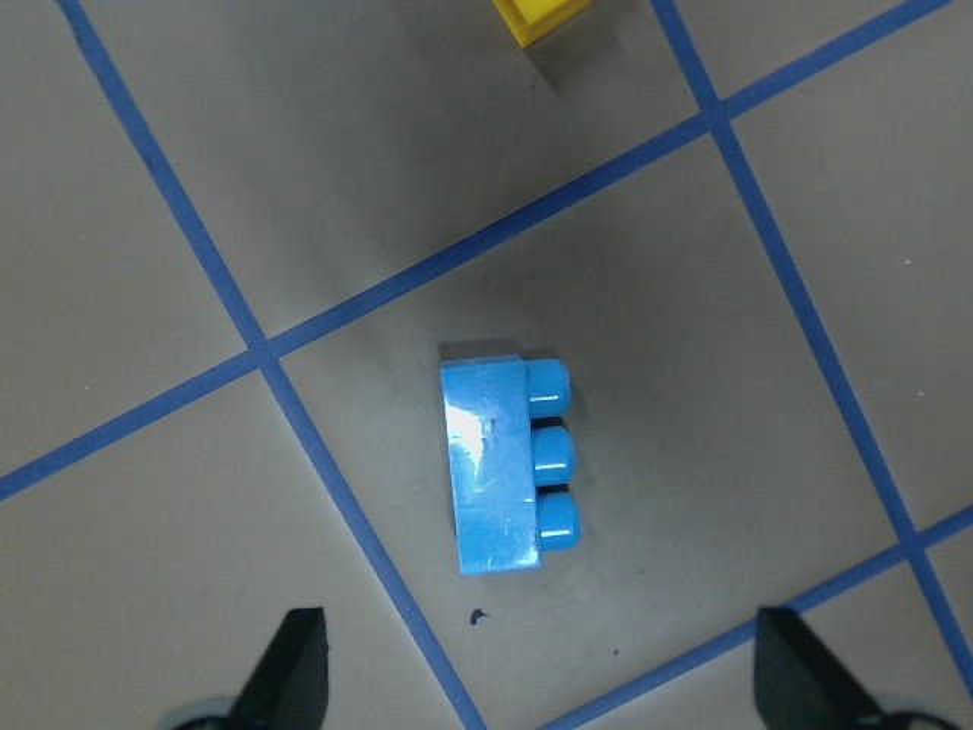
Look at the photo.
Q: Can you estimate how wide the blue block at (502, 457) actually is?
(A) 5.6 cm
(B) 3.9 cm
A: A
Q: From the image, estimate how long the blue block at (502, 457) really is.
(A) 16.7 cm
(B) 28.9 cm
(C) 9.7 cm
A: C
